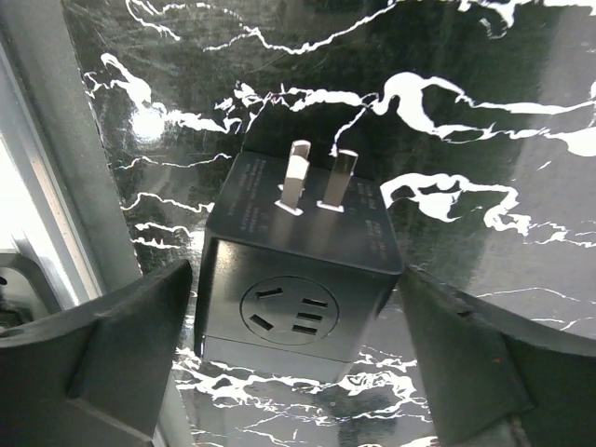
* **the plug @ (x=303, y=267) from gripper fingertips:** 4.6 cm.
